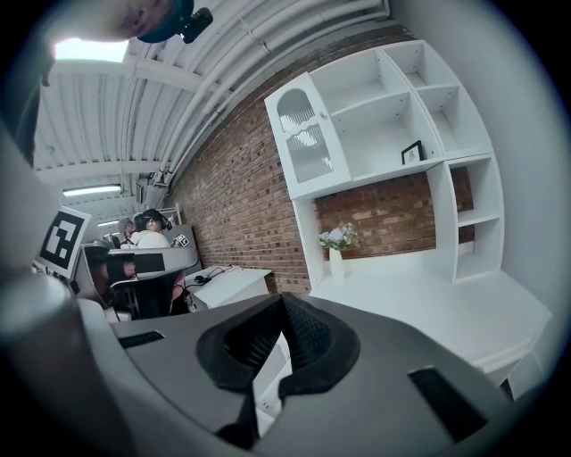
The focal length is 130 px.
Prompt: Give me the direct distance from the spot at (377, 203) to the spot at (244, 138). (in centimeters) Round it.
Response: 127 cm

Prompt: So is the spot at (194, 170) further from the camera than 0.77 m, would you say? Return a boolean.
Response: True

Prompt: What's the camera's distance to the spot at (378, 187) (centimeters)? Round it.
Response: Roughly 67 cm.

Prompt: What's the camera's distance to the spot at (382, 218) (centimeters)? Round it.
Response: About 69 cm from the camera.

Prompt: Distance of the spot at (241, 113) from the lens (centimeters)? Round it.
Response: Estimated at 114 cm.

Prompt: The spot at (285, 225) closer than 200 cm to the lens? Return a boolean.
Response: True

